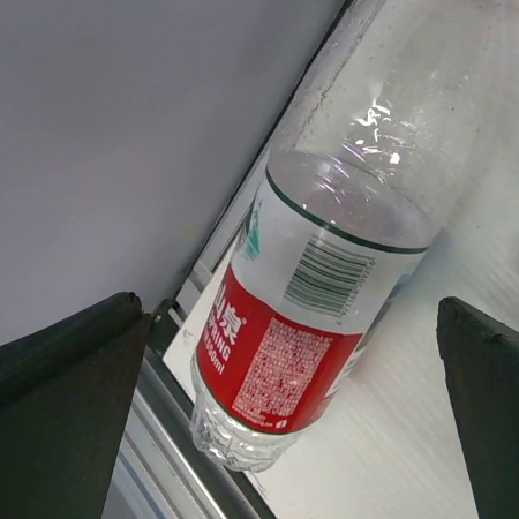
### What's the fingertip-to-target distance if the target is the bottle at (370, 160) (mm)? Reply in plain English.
Straight-line range from the fingertips to the bottle at (370, 160): 59 mm.

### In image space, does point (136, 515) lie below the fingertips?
Yes.

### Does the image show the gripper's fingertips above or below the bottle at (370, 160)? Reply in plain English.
In the image, the gripper's fingertips are below the bottle at (370, 160).

